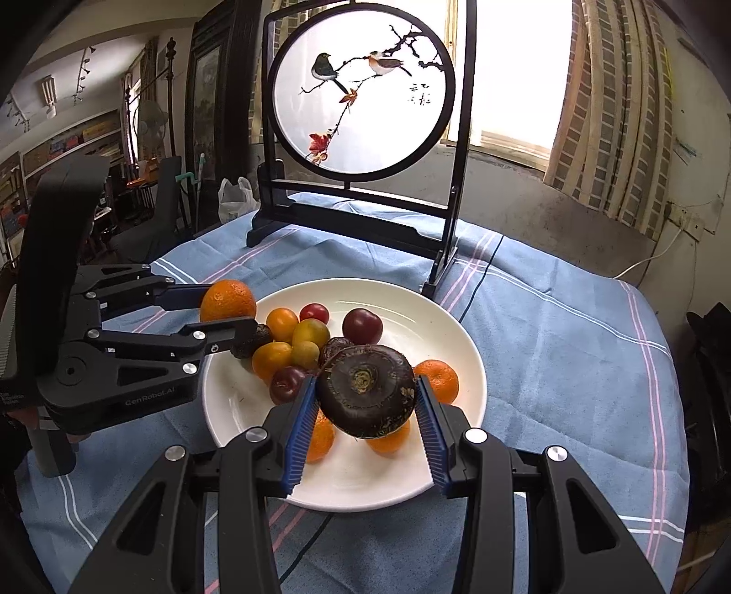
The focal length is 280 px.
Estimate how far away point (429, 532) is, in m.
0.154
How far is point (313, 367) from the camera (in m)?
0.234
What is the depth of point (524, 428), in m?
0.223
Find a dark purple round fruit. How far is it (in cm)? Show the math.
Position in the image: (366, 395)
Edge pixels: (316, 392), (415, 392)
Apparent span = 415 - 316 = 99 px
True span: about 4.0 cm
Distance from the camera = focal length * true span / apparent span = 280 * 4.0 / 99 = 11.3 cm
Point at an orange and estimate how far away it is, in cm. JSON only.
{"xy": [227, 300], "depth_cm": 16.7}
